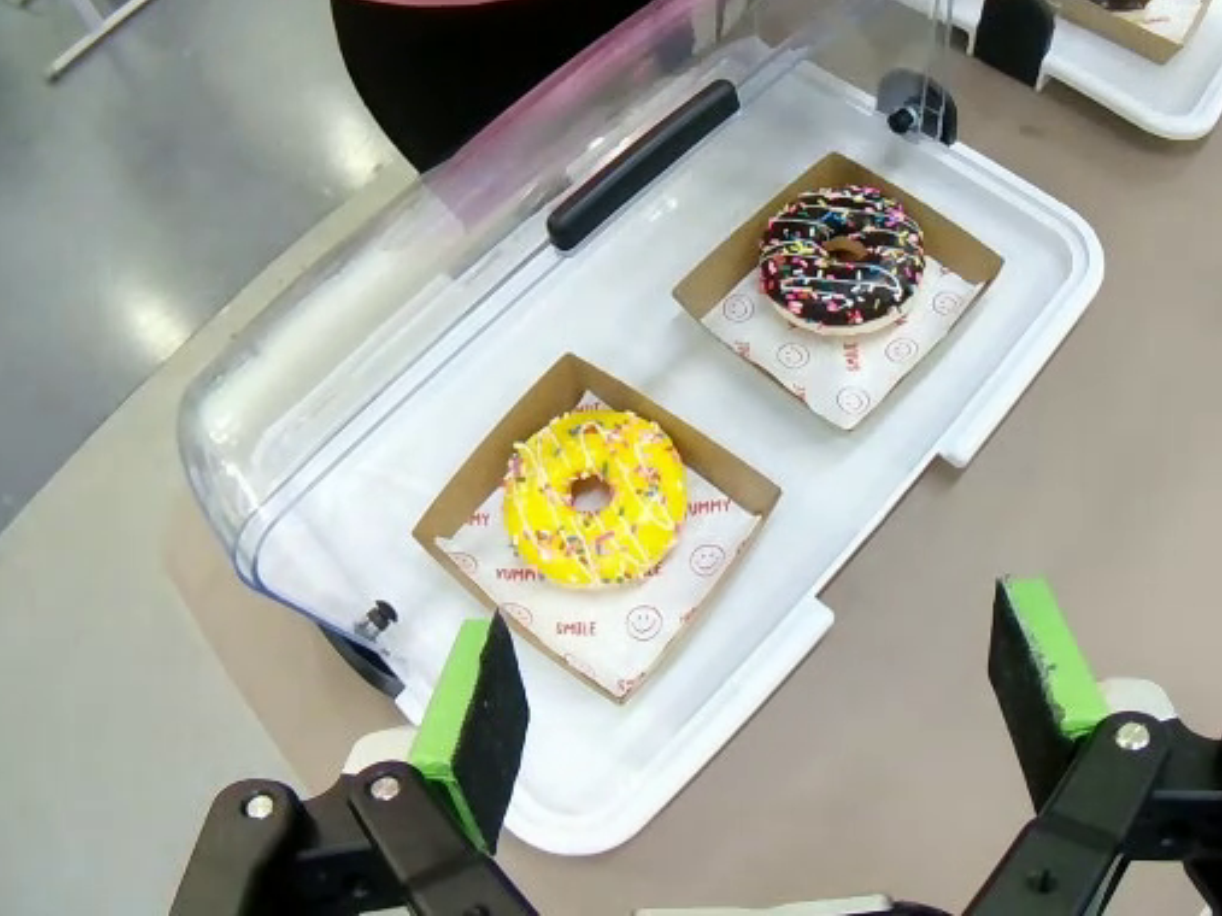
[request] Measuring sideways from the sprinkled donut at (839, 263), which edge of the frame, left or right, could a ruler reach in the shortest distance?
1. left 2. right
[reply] 2
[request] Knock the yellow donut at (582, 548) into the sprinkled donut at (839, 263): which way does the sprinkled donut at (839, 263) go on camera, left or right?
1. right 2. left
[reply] 1
